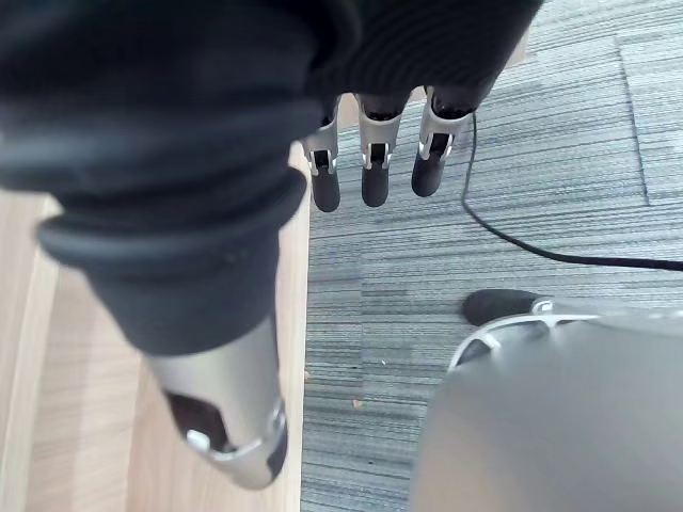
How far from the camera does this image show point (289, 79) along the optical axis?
0.200ft

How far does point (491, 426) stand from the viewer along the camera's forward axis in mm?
164

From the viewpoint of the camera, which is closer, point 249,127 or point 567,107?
point 249,127

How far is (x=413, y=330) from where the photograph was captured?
0.573 m

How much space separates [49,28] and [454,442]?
0.209 meters

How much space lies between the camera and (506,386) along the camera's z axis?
0.624 ft

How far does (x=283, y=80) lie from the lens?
0.060 metres

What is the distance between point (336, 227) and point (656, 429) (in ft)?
1.874

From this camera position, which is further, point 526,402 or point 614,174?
point 614,174

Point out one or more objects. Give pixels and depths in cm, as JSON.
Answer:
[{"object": "grey carpet", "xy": [411, 331], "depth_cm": 57.3}]

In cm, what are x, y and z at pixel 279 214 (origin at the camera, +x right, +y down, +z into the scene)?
(-1.1, -1.1, 6.9)

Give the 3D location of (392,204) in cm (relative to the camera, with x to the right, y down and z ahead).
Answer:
(11.7, -12.3, 62.9)

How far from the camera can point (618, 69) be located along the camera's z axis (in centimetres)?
52.8

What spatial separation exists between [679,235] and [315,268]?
0.580 meters

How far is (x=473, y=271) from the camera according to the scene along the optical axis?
0.555m

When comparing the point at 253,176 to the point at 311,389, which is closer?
the point at 253,176

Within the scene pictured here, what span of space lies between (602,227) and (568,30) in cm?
36.9

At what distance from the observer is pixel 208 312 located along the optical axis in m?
0.062
